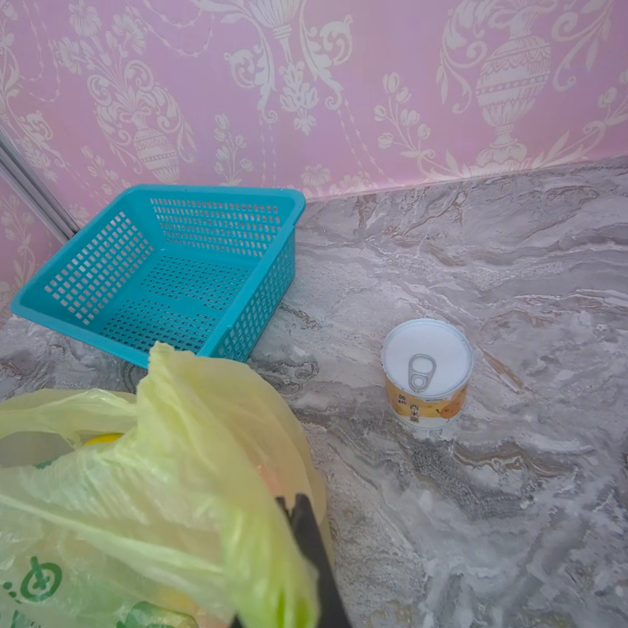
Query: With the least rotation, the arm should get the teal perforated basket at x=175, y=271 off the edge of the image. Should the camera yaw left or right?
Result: right
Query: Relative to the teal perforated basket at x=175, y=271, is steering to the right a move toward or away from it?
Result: away from
